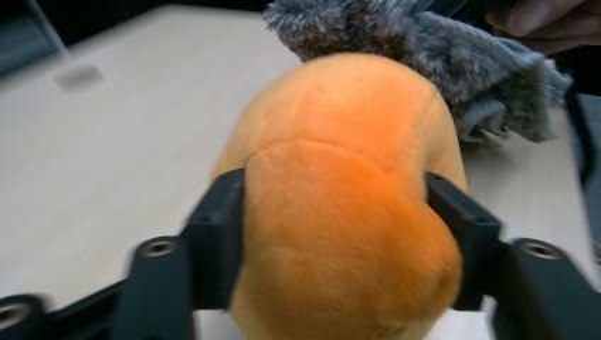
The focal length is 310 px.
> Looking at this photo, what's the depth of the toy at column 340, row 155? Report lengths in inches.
3.1 in.
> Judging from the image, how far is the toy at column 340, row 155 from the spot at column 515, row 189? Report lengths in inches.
7.6 in.
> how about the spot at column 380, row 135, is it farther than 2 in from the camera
Yep.
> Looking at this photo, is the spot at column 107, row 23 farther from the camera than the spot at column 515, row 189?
Yep.
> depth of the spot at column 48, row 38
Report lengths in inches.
64.3 in.
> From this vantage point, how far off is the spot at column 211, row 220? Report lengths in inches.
2.7 in.
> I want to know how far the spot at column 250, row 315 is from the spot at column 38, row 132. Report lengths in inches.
13.3 in.
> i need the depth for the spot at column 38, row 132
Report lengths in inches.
11.9 in.
